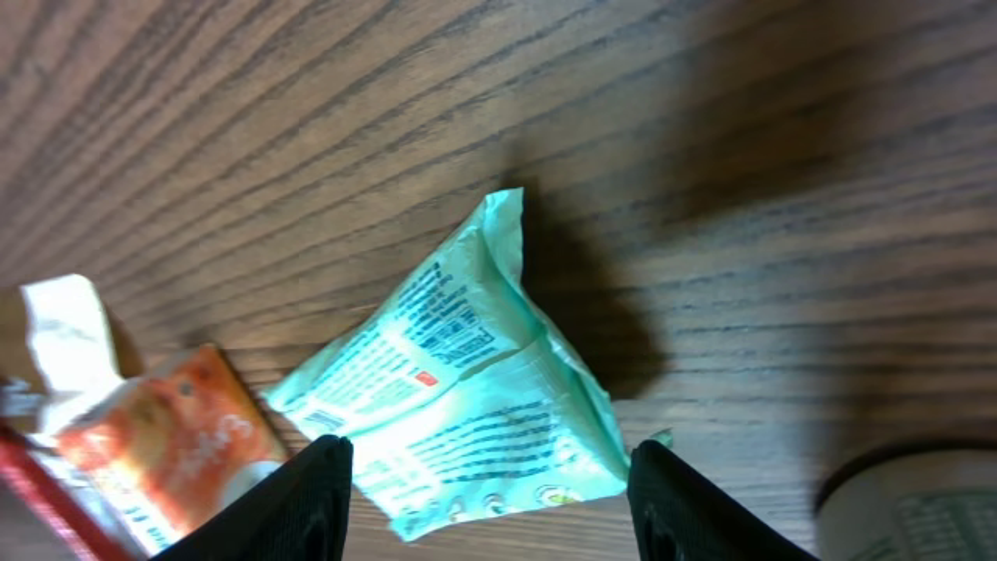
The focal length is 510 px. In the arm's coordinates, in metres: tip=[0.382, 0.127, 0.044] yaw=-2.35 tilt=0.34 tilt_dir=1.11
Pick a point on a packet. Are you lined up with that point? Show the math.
Packet: at (175, 446)
Spot straight below the gripper: (529, 377)
Gap right in the image ~ -0.126 m
Gap up in the image ~ -0.064 m
Image right, in the arm's axes = (cos(yaw), sin(yaw)) = (cos(-2.35), sin(-2.35)) = (-0.703, -0.711)
Image up, in the arm's axes = (-sin(yaw), cos(yaw)) = (0.711, -0.703)
Move = gap right * image right + gap up * image up = -0.126 * (-0.703, -0.711) + (-0.064) * (0.711, -0.703) = (0.043, 0.135) m
Target = tip + move = (0.382, 0.127) + (0.043, 0.135) = (0.425, 0.262) m
Distance to move = sqrt(0.043**2 + 0.135**2) = 0.142 m
Lined up (within 0.02 m)? 0.142 >= 0.02, so no
